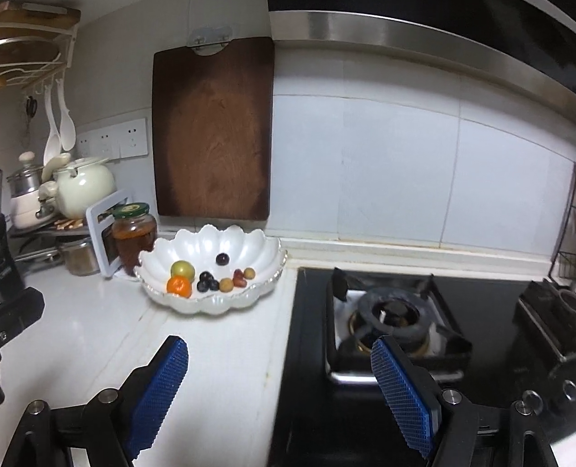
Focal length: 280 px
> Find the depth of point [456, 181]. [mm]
Depth: 548 mm.
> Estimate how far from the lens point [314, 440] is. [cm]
It's about 23.9 cm away.
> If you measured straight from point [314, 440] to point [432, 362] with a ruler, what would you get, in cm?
roughly 17.8 cm
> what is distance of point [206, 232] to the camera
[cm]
Point [206, 232] sits about 62.0 cm away.
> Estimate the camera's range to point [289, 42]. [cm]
Approximately 44.3 cm.
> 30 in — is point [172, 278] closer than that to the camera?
Yes.
